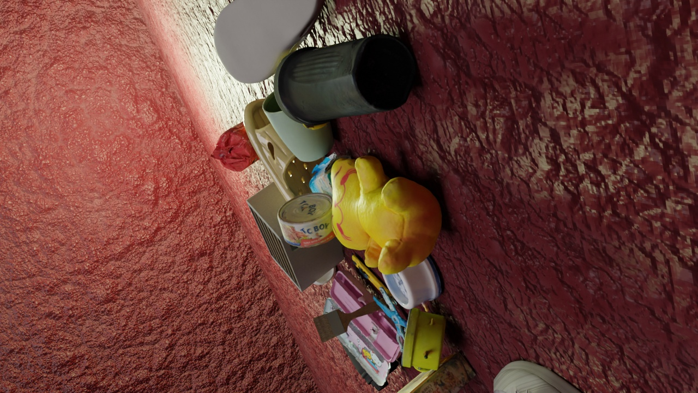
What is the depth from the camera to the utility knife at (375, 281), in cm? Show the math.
Edge pixels: (353, 254), (393, 304)
Actual span parallel to the image plane ≈ 11.8 cm
Span in the image = sqrt((393 - 353)^2 + (304 - 254)^2) = 64 px
Focal length ≈ 500 px
Depth = focal length * actual span / span in the image = 500 * 11.8 / 64 = 92.2 cm
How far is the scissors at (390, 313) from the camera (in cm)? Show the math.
Edge pixels: (374, 295), (403, 347)
Actual span parallel to the image plane ≈ 10.3 cm
Span in the image = sqrt((403 - 374)^2 + (347 - 295)^2) = 60 px
Depth = focal length * actual span / span in the image = 500 * 10.3 / 60 = 85.8 cm
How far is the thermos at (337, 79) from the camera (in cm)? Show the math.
Edge pixels: (274, 93), (416, 65)
Actual span parallel to the image plane ≈ 16.3 cm
Span in the image = sqrt((416 - 274)^2 + (93 - 65)^2) = 145 px
Depth = focal length * actual span / span in the image = 500 * 16.3 / 145 = 56.2 cm
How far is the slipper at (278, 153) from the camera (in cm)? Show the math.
Edge pixels: (252, 101), (310, 192)
Actual span parallel to the image plane ≈ 18.3 cm
Span in the image = sqrt((310 - 252)^2 + (192 - 101)^2) = 108 px
Depth = focal length * actual span / span in the image = 500 * 18.3 / 108 = 84.7 cm
